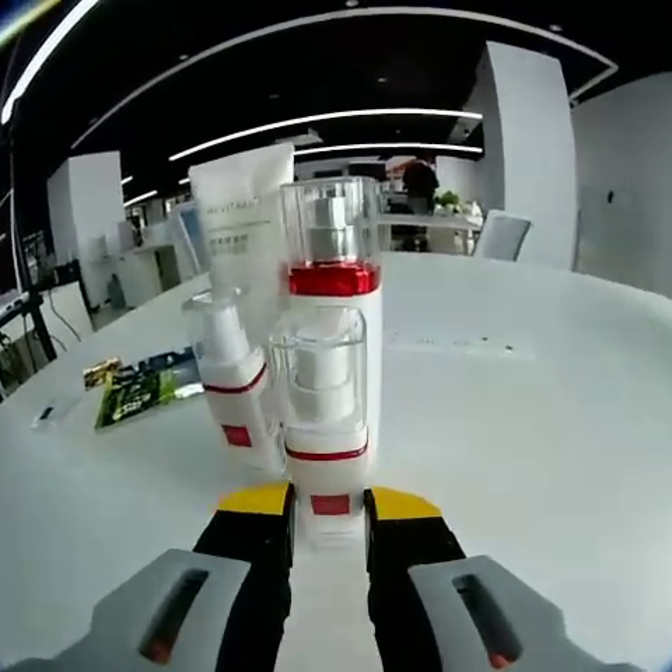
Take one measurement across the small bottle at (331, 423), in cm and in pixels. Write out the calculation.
Physical size ≈ 2.6 cm
Edge pixels: (283, 425), (367, 423)
Size in the image = √((367 - 283)² + (425 - 423)²) = 84 px
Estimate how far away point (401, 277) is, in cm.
56.7
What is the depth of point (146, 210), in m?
4.283
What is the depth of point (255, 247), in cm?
13.0
